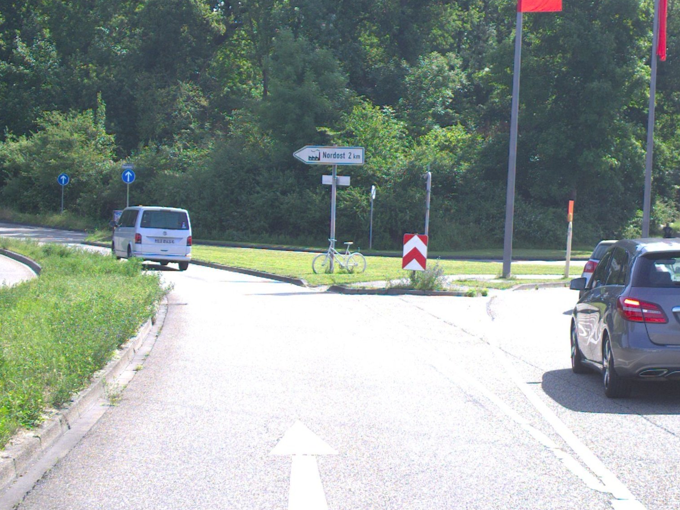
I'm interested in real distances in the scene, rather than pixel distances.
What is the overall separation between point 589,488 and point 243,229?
2666 inches

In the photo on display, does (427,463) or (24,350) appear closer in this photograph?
(427,463)

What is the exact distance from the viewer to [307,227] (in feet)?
246

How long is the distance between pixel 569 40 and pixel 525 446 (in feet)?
220

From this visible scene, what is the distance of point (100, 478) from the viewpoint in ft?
32.1

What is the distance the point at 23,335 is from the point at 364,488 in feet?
22.2

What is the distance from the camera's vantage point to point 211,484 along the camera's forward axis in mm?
9477

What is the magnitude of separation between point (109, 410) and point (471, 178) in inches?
2480

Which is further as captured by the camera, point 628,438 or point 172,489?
point 628,438

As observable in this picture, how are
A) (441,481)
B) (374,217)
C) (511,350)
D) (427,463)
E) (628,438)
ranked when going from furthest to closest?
1. (374,217)
2. (511,350)
3. (628,438)
4. (427,463)
5. (441,481)

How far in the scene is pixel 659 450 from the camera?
11.4 m

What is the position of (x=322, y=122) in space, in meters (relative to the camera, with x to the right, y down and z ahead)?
(-0.85, -6.52, 77.05)

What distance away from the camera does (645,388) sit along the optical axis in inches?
545

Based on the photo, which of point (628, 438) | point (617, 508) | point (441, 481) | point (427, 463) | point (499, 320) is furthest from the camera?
point (499, 320)

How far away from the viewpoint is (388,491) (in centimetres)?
921

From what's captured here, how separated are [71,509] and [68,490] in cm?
73

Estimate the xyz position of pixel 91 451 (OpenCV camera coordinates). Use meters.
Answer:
(-1.72, 1.35, 10.72)

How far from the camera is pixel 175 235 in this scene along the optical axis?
155ft

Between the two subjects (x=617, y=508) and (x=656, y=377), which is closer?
(x=617, y=508)

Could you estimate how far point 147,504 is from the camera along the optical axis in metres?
8.68

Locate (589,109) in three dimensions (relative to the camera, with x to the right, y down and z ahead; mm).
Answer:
(12653, -7303, 78037)

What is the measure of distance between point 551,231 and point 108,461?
6474cm

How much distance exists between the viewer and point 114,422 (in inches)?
486
